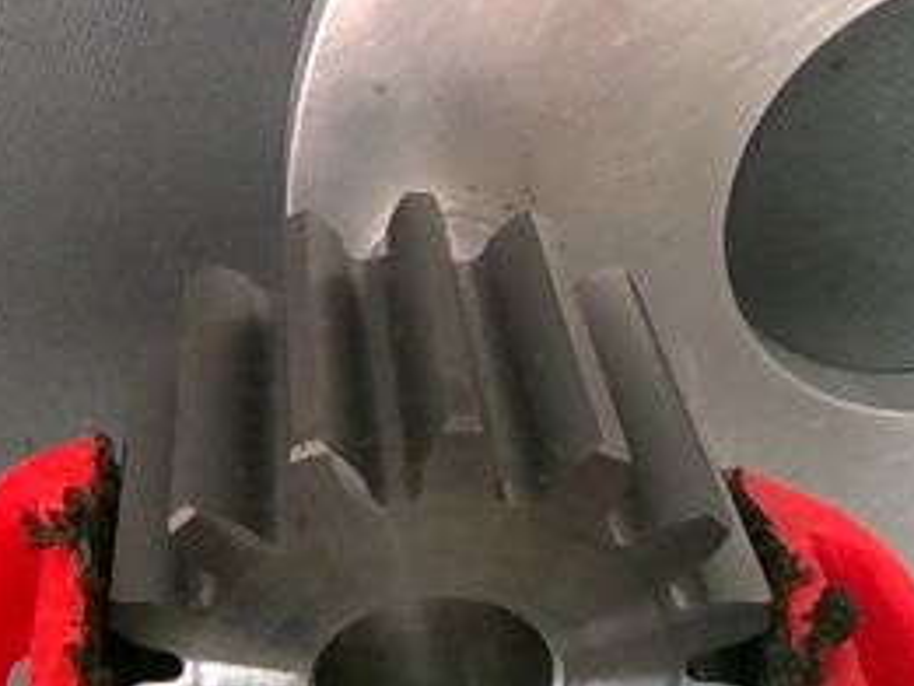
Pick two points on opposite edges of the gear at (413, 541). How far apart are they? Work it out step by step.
True size: about 3.6 cm
Opposite edges: (113, 605), (716, 478)
Size in pixels = sqrt((716 - 113)^2 + (605 - 478)^2) = 616 px
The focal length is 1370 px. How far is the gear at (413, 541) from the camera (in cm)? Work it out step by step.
Distance = focal length * true size / size in pixels = 1370 * 3.6 / 616 = 8.0 cm
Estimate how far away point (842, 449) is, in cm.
14.8
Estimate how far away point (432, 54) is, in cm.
12.9
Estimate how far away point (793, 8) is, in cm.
12.8
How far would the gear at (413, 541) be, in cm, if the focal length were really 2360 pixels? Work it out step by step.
Distance = focal length * true size / size in pixels = 2360 * 3.6 / 616 = 13.8 cm
